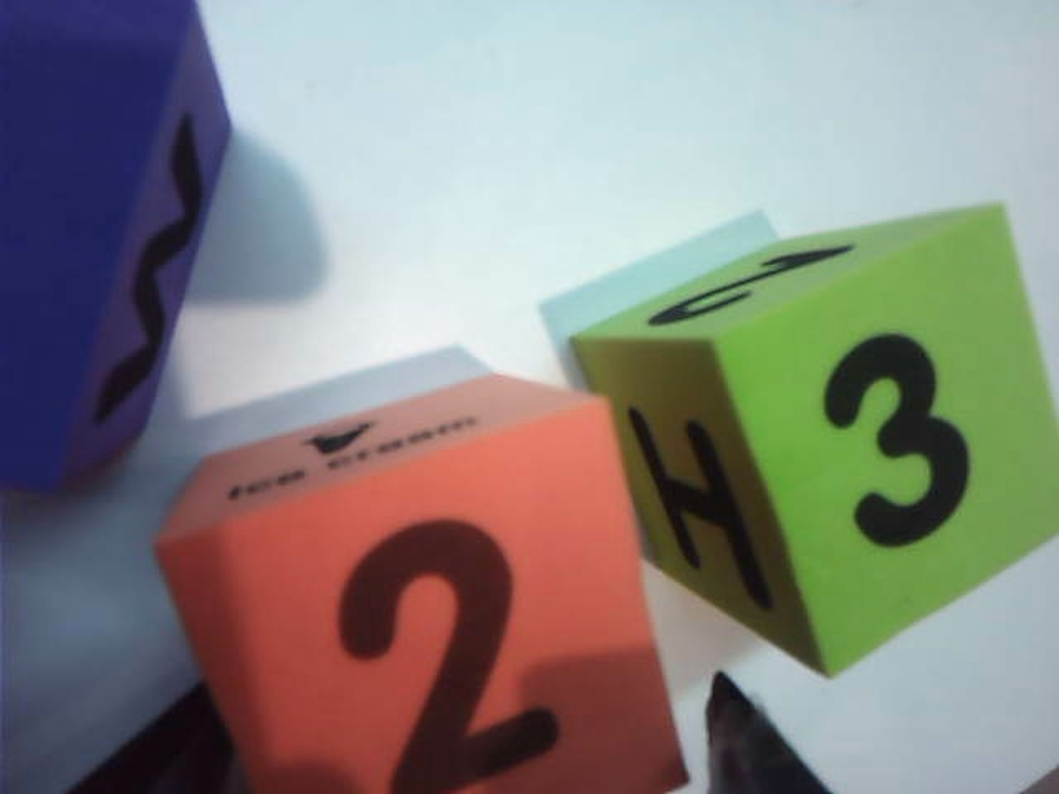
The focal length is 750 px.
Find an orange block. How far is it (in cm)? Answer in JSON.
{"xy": [422, 614], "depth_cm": 8.0}
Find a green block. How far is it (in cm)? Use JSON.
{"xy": [828, 465], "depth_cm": 9.7}
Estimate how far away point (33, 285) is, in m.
0.067
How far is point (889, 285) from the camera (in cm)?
9.7
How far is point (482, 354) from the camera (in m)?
0.132
